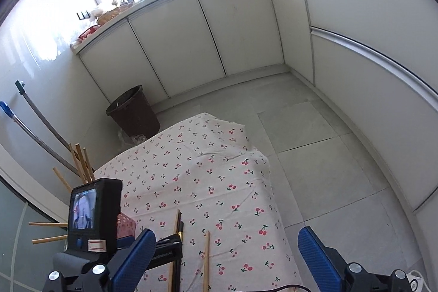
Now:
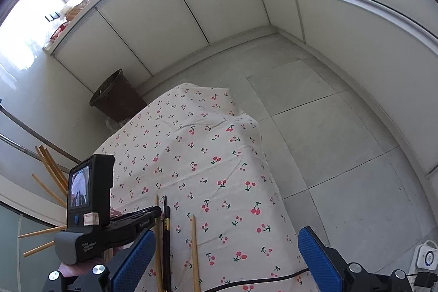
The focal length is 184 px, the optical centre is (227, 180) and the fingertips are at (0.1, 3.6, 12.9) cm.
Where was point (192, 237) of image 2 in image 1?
[205, 250]
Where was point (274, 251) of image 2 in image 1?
[276, 265]
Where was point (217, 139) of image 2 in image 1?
[233, 169]
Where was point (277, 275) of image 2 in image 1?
[277, 285]
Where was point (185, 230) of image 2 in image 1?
[199, 243]
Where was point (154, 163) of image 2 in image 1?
[174, 182]
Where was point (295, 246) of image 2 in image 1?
[292, 263]
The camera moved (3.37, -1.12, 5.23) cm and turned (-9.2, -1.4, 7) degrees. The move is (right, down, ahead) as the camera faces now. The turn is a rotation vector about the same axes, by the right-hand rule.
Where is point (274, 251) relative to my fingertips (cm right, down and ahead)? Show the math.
Match in image 1: (276, 265)
Lens distortion: too large to triangulate
Depth ≈ 20.9 cm
Right of the camera ≈ 5.8 cm
Down from the camera ≈ 8.7 cm
Offset = (right, down, depth) - fingertips = (5.8, 8.7, 20.9) - (0.1, 3.6, 12.9) = (5.7, 5.1, 8.0) cm
Between the fingers? no
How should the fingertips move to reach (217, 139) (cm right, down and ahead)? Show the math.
Match in image 1: (233, 169)
Lens distortion: too large to triangulate
Depth ≈ 31.7 cm
Right of the camera ≈ -1.8 cm
Down from the camera ≈ -7.2 cm
Offset = (right, down, depth) - fingertips = (-1.8, -7.2, 31.7) - (0.1, 3.6, 12.9) = (-1.9, -10.8, 18.8) cm
Between the fingers? no
